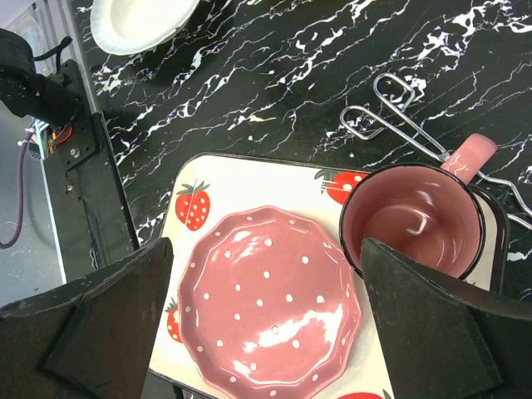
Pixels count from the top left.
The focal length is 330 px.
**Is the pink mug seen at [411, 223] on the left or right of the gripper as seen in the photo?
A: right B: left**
A

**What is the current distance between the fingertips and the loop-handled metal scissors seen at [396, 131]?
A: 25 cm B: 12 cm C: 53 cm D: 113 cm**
A

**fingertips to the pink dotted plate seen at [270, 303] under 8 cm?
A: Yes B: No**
B

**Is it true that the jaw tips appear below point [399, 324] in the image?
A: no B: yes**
A

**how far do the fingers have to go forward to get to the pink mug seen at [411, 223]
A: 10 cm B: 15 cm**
A

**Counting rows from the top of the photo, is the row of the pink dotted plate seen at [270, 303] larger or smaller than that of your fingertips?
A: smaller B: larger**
B

